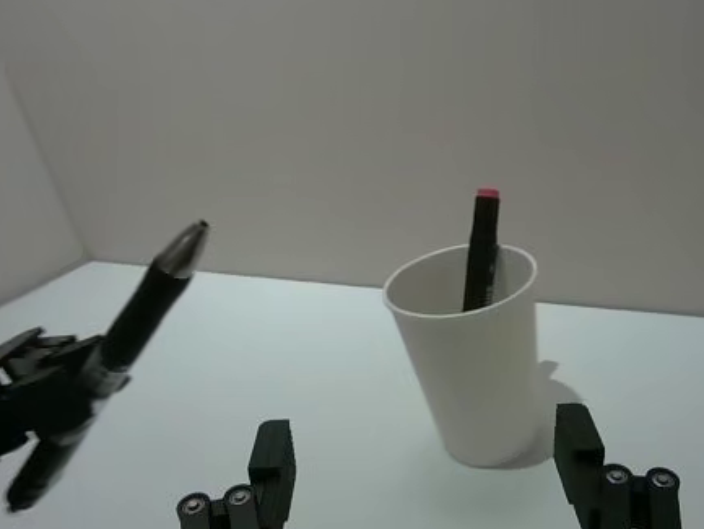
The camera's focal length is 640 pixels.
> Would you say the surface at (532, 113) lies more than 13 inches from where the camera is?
yes
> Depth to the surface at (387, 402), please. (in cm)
~47.2 centimeters
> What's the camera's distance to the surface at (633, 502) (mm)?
~136 millimeters
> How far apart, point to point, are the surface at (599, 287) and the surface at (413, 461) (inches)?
~8.1 inches
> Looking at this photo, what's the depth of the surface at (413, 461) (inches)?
~16.3 inches
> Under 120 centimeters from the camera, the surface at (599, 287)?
yes
